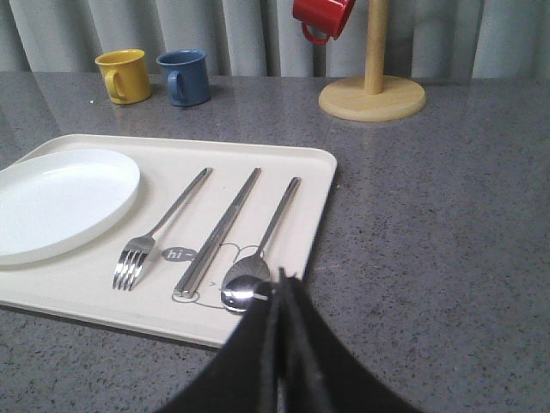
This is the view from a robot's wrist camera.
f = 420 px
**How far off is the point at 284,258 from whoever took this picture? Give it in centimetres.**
34.8

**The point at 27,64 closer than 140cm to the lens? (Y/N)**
Y

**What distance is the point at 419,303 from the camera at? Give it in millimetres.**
302

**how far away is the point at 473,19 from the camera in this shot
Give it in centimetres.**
62.2

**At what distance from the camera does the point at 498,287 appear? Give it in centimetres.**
30.7

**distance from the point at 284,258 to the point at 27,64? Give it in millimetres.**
832

